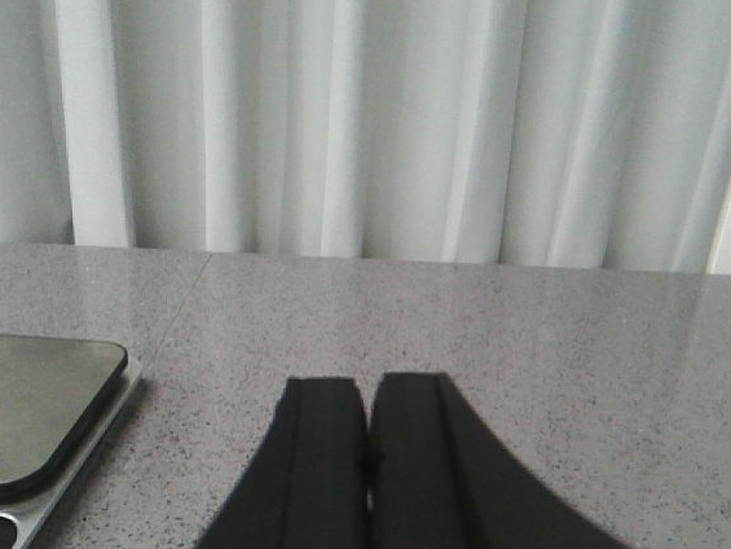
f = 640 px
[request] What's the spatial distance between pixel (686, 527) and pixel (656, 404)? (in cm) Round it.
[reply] ~13 cm.
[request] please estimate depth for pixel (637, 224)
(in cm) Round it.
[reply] ~74 cm.
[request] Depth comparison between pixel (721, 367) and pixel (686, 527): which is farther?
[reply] Pixel (721, 367).
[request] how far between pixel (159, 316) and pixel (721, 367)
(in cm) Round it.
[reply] ~48 cm.
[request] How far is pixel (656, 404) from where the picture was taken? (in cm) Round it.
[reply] ~48 cm.
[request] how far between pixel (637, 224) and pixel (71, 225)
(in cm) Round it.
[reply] ~65 cm.
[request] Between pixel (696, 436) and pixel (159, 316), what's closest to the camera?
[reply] Pixel (696, 436).
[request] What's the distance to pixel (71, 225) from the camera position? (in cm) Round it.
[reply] ~74 cm.
